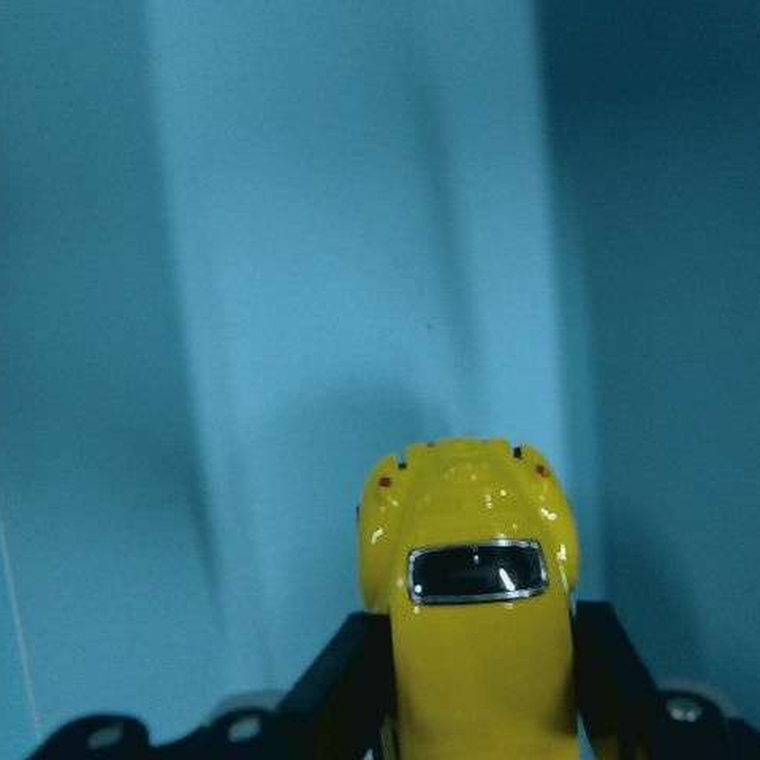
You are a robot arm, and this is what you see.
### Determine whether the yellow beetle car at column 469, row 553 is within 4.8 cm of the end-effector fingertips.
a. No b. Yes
b.

